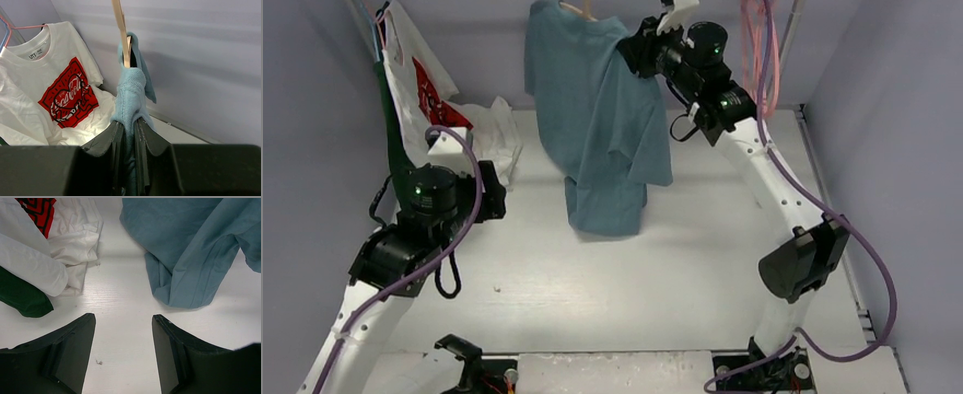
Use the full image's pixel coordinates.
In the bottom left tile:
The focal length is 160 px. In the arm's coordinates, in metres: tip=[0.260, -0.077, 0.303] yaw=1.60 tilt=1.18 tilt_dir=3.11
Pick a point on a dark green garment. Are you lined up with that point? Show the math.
Dark green garment: at (20, 300)
Spot straight below the gripper: (111, 336)
Offset right in the picture: about -0.177 m
Offset up in the picture: about 0.055 m
Picture right, in the arm's axes = (cos(yaw), sin(yaw)) = (cos(1.60), sin(1.60)) = (-0.029, 1.000)
Picture up, in the arm's axes = (-sin(yaw), cos(yaw)) = (-1.000, -0.029)
Move = offset right * picture right + offset up * picture up = -0.177 * (-0.029, 1.000) + 0.055 * (-1.000, -0.029) = (-0.050, -0.179) m
New position = tip + move = (0.260, -0.077) + (-0.050, -0.179) = (0.210, -0.256) m
Distance to move = sqrt((-0.050)^2 + (-0.179)^2) = 0.186 m
Lined up (within 0.02 m)? 0.186 >= 0.02, so no
